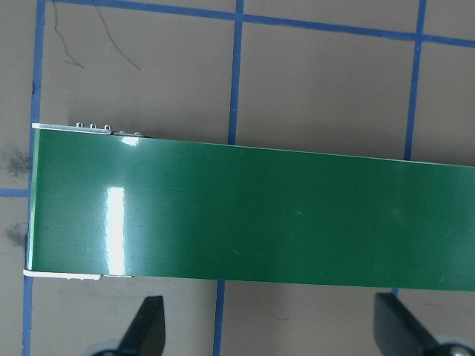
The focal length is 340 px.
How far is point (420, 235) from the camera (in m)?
0.399
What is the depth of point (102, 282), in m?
0.435
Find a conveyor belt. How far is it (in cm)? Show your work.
Position in the image: (252, 212)
Opposite edges: (249, 280), (259, 148)
Span in the image = sqrt((259 - 249)^2 + (280 - 148)^2) = 132 px
True span ≈ 14.6 cm
Depth = focal length * true span / span in the image = 340 * 14.6 / 132 = 37.6 cm
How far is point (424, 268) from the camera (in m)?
0.401
